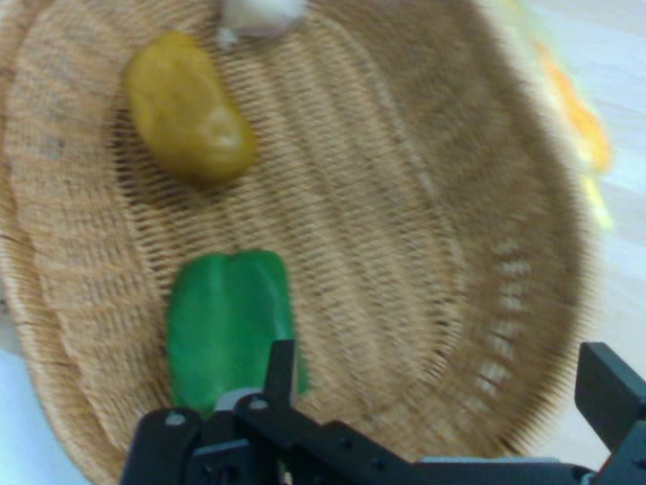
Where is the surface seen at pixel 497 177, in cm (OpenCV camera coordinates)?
(8.8, -3.3, 32.2)

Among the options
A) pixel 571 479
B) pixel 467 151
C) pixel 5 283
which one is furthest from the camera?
pixel 467 151

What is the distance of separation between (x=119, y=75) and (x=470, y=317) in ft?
0.788

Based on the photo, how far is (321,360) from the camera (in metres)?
0.340

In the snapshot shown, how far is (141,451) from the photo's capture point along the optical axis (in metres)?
0.112

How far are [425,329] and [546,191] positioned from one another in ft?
0.316

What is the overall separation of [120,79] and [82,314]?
0.139 meters

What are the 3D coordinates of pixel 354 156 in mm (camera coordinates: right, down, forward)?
(18, -49, 357)

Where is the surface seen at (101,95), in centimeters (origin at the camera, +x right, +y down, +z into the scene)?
(-12.5, -8.3, 36.2)

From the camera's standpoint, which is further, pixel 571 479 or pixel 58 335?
pixel 58 335

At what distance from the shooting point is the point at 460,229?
1.125ft

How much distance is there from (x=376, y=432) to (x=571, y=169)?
0.532ft

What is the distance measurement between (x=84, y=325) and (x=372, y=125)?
0.612 feet

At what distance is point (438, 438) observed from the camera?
30.7cm

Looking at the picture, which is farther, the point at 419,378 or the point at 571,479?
the point at 419,378

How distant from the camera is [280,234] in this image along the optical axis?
0.351 m

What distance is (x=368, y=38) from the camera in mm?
363

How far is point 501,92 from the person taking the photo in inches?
11.87

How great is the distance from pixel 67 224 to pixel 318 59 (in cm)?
16.6

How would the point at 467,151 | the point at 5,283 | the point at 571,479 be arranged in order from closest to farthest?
the point at 571,479 → the point at 5,283 → the point at 467,151

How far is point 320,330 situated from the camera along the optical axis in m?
0.343

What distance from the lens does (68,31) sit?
1.122 feet

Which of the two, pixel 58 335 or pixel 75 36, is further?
pixel 75 36
